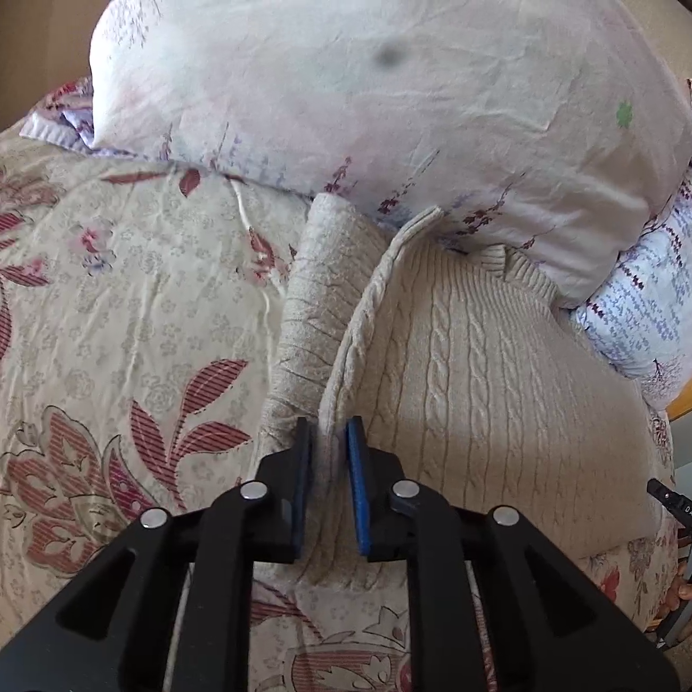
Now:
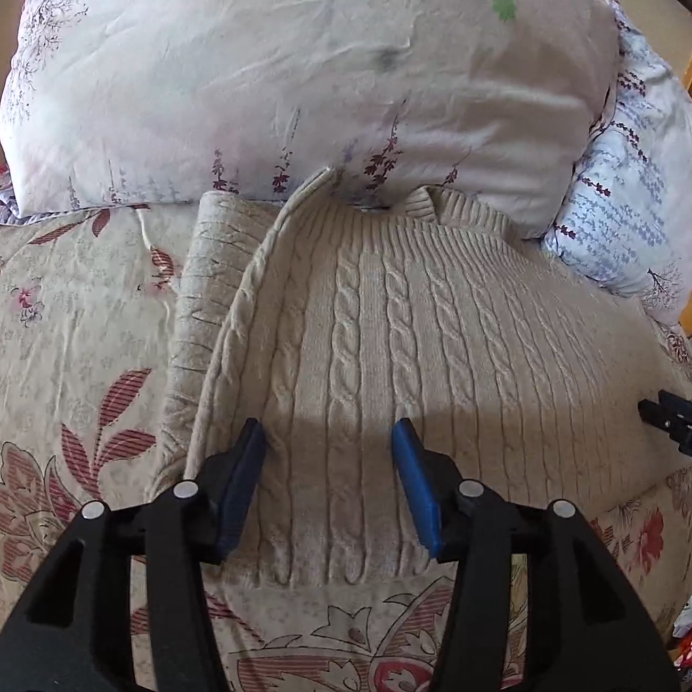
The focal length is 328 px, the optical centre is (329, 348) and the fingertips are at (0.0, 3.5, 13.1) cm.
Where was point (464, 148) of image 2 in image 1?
[549, 226]
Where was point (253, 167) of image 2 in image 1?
[373, 184]
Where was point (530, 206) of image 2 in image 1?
[577, 283]
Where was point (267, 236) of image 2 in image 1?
[384, 261]
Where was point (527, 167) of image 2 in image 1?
[588, 252]
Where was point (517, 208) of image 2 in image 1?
[567, 282]
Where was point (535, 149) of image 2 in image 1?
[598, 237]
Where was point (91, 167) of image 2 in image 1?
[204, 122]
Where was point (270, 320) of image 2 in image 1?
[382, 345]
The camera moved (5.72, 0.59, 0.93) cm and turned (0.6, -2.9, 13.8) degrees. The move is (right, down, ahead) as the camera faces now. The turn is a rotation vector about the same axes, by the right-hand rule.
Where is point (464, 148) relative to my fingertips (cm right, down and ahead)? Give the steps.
In image 1: (549, 226)
Lens distortion: too large to triangulate
Depth ≈ 17.7 cm
Right of the camera ≈ 9.1 cm
Down from the camera ≈ -13.4 cm
From the fingertips = (right, down, depth) - fingertips = (9.1, -13.4, 17.7) - (0.0, 3.5, 13.1) = (9.1, -16.9, 4.6) cm
Would closing now pinch that exact spot? no
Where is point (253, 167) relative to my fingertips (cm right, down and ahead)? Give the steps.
In image 1: (373, 184)
Lens distortion: too large to triangulate
Depth ≈ 17.3 cm
Right of the camera ≈ -4.6 cm
Down from the camera ≈ -11.0 cm
From the fingertips = (right, down, depth) - fingertips = (-4.6, -11.0, 17.3) - (0.0, 3.5, 13.1) = (-4.6, -14.5, 4.2) cm
Would closing now pinch that exact spot? no
